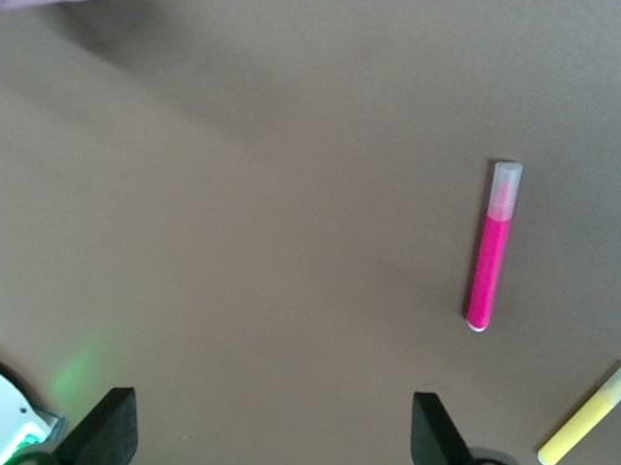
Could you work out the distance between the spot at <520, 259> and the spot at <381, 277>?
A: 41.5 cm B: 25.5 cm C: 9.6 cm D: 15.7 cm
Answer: C
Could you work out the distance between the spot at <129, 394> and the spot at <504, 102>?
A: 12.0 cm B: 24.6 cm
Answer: B
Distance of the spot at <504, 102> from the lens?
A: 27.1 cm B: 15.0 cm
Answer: A
